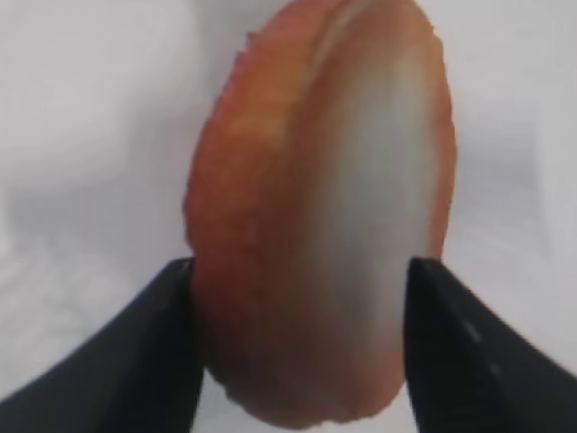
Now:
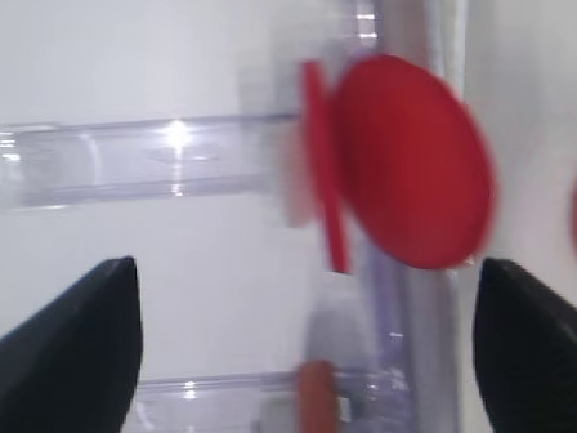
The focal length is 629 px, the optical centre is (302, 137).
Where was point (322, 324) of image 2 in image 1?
out of view
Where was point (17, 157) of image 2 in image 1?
out of view
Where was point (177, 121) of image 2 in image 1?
out of view
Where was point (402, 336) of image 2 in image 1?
out of view
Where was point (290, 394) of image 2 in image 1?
out of view
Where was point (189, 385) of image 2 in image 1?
out of view
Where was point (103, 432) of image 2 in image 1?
on the gripper
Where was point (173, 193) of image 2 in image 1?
out of view
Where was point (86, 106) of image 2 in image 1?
out of view
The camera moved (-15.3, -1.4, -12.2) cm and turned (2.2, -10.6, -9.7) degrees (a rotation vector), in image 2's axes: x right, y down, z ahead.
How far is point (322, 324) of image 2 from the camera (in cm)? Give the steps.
Match in image 1: out of view, so can't triangulate
Estimated depth ≈ 30.3 cm
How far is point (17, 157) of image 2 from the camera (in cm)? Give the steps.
Match in image 1: out of view, so can't triangulate
Estimated depth ≈ 28.4 cm
